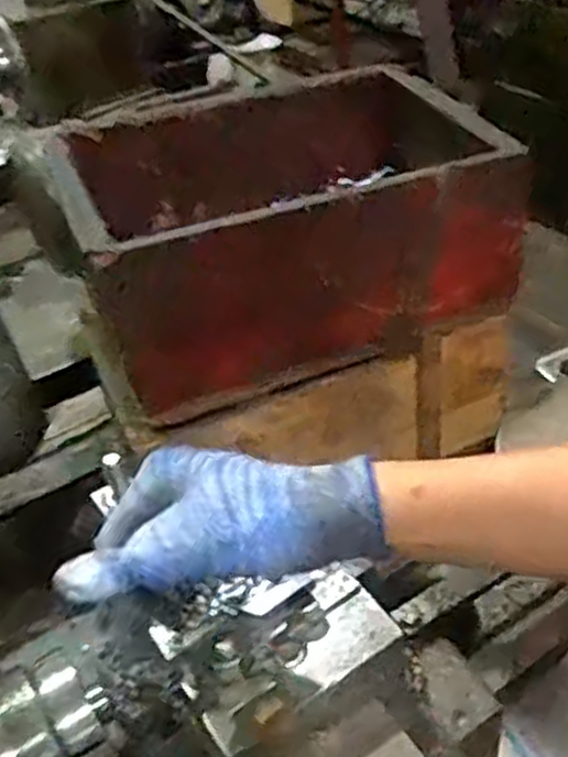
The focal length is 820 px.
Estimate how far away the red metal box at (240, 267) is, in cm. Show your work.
Edge pixels: (86, 290), (521, 143)
Real size: about 40.7 cm
Apparent size = sqrt((521 - 86)^2 + (290 - 143)^2) = 459 px
Distance = focal length * real size / apparent size = 820 * 40.7 / 459 = 72.7 cm
